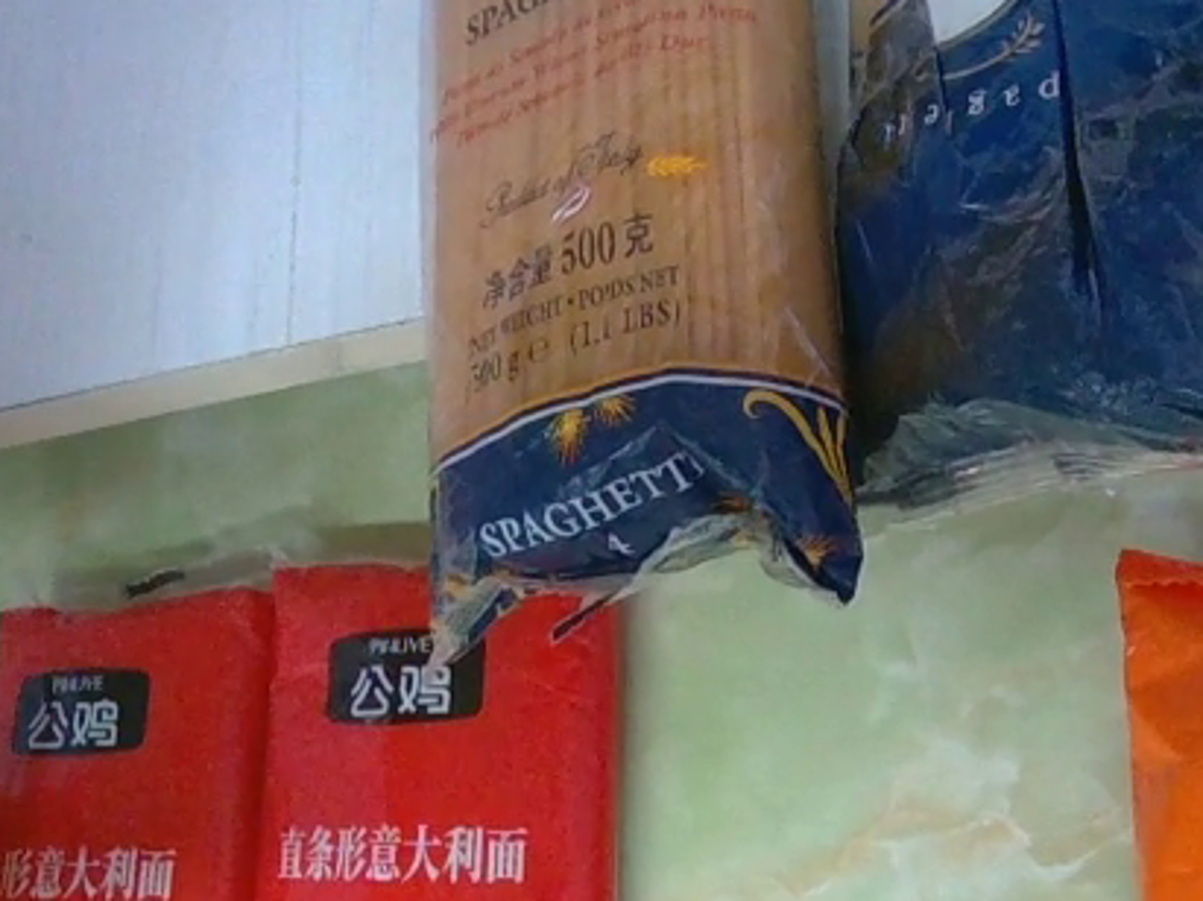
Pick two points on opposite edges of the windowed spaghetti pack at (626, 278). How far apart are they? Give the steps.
True span ≈ 7.0 cm
Opposite edges: (432, 282), (833, 275)
Apparent span = √((833 - 432)² + (282 - 275)²) = 401 px
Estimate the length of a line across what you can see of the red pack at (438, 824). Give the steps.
True span ≈ 8.2 cm
Opposite edges: (265, 822), (613, 827)
Apparent span = √((613 - 265)² + (827 - 822)²) = 348 px
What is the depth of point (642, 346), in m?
0.173
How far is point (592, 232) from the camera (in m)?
0.182
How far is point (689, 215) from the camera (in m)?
0.178
